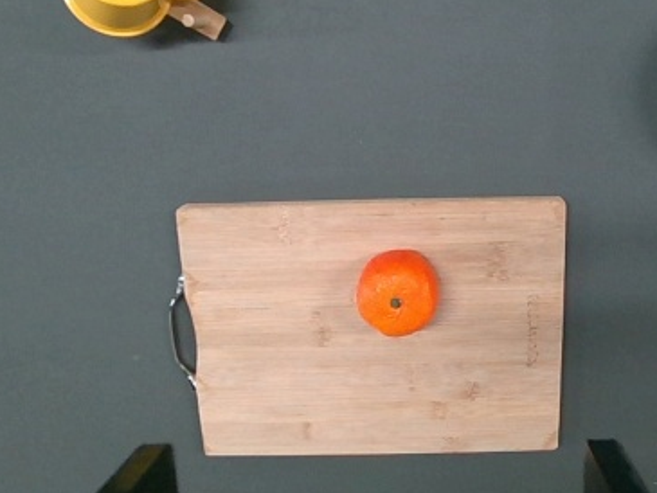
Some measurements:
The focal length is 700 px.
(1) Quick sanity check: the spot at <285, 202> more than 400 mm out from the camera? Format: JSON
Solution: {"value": true}
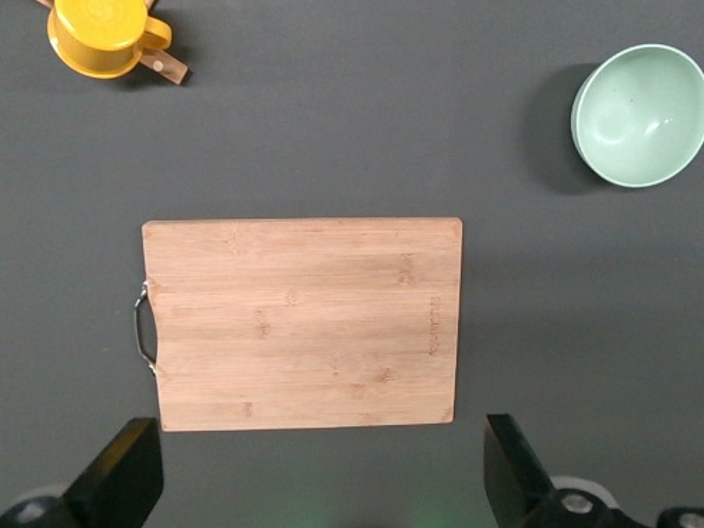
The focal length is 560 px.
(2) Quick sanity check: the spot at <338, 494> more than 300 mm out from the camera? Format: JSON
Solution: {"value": true}
